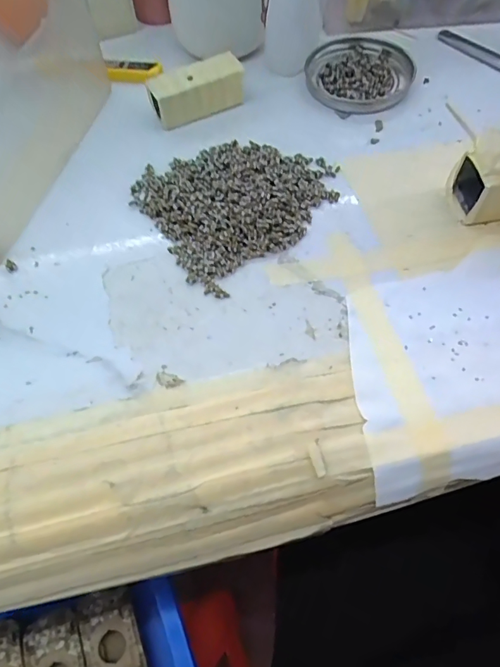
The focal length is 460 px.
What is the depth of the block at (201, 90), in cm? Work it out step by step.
Edges: (151, 104), (244, 71)
Actual span ~ 6.9 cm
Span in pixels = sqrt((244 - 151)**2 + (104 - 71)**2) = 99 px
Depth = focal length * actual span / span in pixels = 460 * 6.9 / 99 = 32.1 cm
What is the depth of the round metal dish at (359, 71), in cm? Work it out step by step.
Edges: (305, 76), (415, 76)
Actual span ~ 8.2 cm
Span in pixels = 415 - 305 = 110 px
Depth = focal length * actual span / span in pixels = 460 * 8.2 / 110 = 34.3 cm
